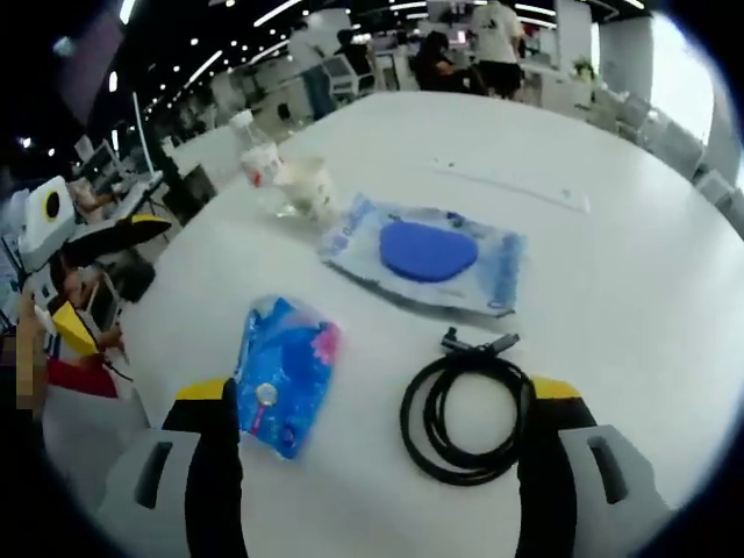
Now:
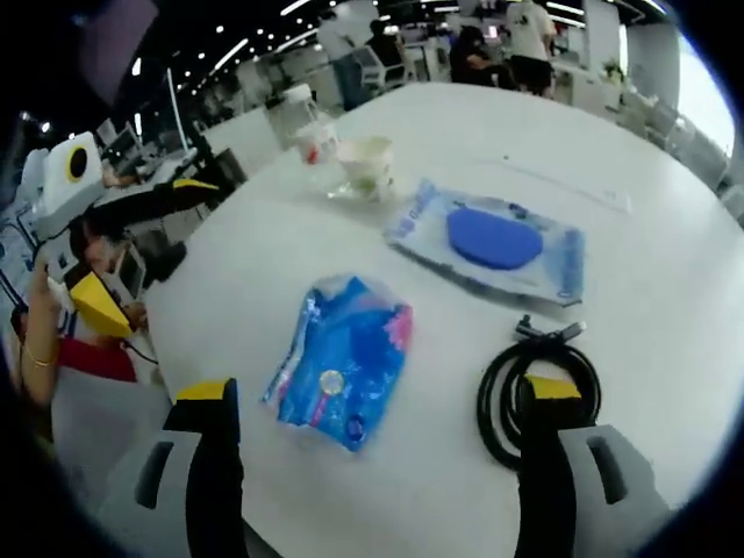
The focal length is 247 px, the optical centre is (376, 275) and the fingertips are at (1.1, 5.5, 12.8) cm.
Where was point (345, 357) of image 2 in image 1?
[278, 371]
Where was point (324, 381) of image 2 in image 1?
[260, 393]
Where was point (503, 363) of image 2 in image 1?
[428, 376]
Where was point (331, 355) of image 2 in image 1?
[266, 369]
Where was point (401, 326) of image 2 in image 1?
[326, 342]
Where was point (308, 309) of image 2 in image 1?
[250, 327]
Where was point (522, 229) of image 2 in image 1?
[457, 238]
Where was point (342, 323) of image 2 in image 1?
[273, 341]
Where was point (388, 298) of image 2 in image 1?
[313, 316]
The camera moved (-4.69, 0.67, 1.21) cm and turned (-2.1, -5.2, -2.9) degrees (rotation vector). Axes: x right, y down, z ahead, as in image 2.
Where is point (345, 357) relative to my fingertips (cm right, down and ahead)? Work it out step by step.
In image 1: (278, 371)
Lens distortion: too large to triangulate
Depth by eye ≈ 18.7 cm
Right of the camera ≈ -2.4 cm
Down from the camera ≈ 6.5 cm
From the fingertips = (right, down, depth) - fingertips = (-2.4, 6.5, 18.7) - (1.1, 5.5, 12.8) = (-3.5, 1.0, 5.9) cm
Would closing now pinch that exact spot? no
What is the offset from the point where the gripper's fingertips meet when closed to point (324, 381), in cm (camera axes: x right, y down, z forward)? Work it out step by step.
In image 1: (260, 393)
Lens distortion: too large to triangulate
Depth by eye ≈ 17.6 cm
Right of the camera ≈ -4.1 cm
Down from the camera ≈ 8.3 cm
From the fingertips = (right, down, depth) - fingertips = (-4.1, 8.3, 17.6) - (1.1, 5.5, 12.8) = (-5.2, 2.8, 4.8) cm
Would closing now pinch that exact spot? no
